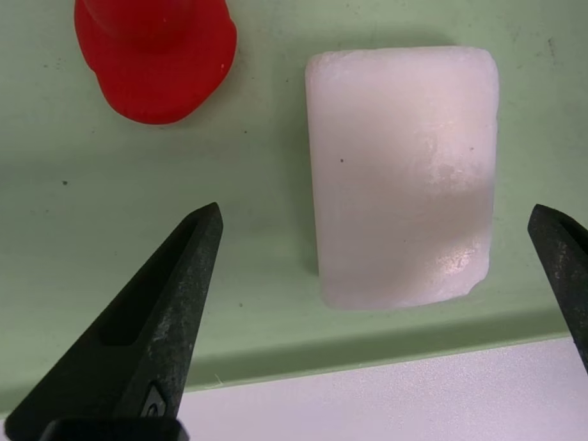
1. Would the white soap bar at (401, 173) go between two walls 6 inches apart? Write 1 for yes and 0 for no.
1
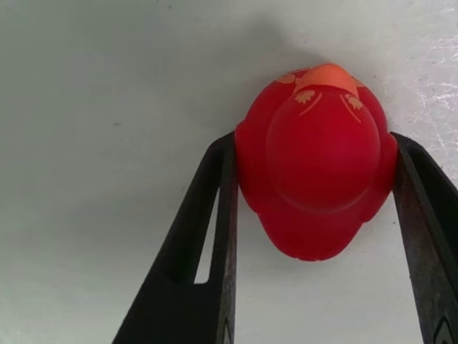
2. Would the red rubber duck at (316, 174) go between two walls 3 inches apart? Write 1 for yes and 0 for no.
1
